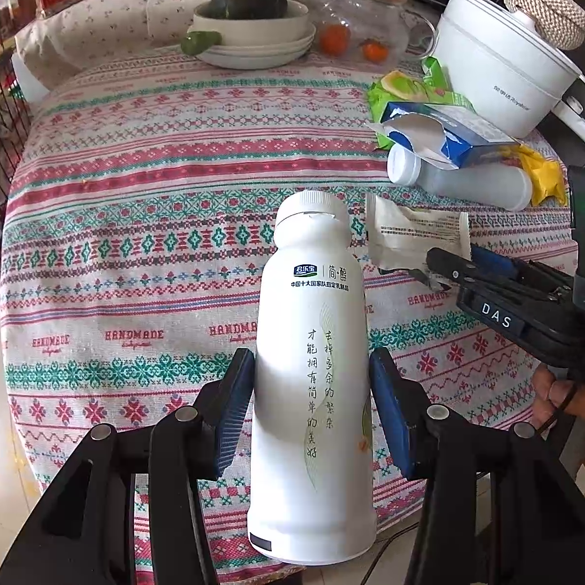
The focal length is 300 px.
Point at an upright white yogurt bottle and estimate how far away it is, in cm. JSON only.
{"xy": [313, 365], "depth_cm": 9.7}
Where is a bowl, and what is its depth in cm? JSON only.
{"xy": [254, 33], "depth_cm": 24.0}
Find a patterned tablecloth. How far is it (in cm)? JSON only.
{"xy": [166, 194], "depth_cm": 20.3}
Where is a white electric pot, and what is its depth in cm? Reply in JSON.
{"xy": [499, 67], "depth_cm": 24.9}
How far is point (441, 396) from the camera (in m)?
0.186
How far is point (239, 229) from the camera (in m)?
0.206
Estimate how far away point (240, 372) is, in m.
0.096
